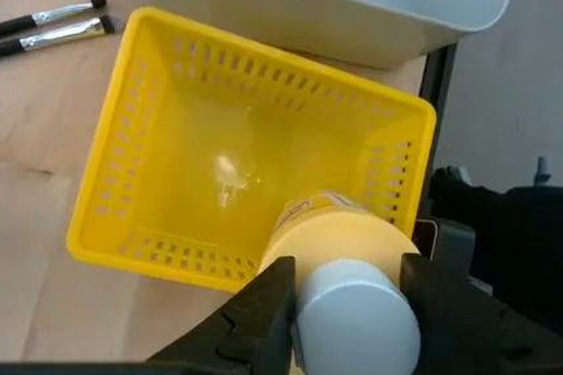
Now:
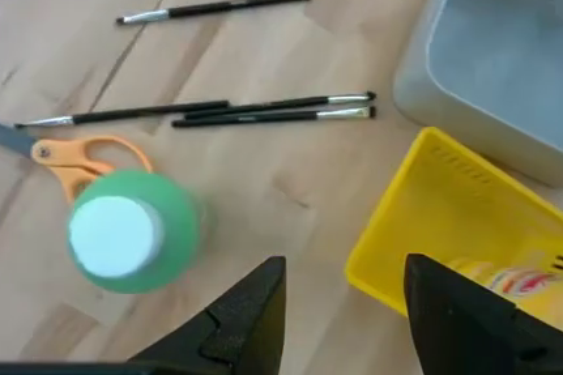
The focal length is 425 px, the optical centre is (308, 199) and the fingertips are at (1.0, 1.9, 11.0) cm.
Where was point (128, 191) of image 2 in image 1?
out of view
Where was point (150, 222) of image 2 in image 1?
out of view
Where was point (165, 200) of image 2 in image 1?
out of view
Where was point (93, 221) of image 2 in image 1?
out of view
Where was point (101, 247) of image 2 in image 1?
out of view
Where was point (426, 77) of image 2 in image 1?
out of view
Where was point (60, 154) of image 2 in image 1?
out of view
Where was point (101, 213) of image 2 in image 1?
out of view
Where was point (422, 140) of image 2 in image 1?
[134, 30]
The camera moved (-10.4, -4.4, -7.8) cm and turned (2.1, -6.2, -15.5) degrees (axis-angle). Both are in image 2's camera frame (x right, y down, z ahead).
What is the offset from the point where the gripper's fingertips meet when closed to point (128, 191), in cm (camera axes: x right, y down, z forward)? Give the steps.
Same point in image 1: out of view, so can't triangulate
Depth: about 15.9 cm
Right of the camera = (x - centre x) * depth / focal length = (128 - 308) * 15.9 / 425 = -6.7 cm
Down from the camera = (y - centre y) * depth / focal length = (191 - 199) * 15.9 / 425 = -0.3 cm
From the fingertips = (right, down, depth) - fingertips = (-6.7, -0.3, 15.9) - (1.0, 1.9, 11.0) = (-7.7, -2.2, 4.9) cm
Between the fingers? no
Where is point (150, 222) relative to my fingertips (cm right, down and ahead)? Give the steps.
Same point in image 1: out of view, so can't triangulate
Depth: about 14.0 cm
Right of the camera = (x - centre x) * depth / focal length = (150 - 308) * 14.0 / 425 = -5.2 cm
Down from the camera = (y - centre y) * depth / focal length = (222 - 199) * 14.0 / 425 = 0.8 cm
From the fingertips = (right, down, depth) - fingertips = (-5.2, 0.8, 14.0) - (1.0, 1.9, 11.0) = (-6.2, -1.1, 3.0) cm
Between the fingers? no
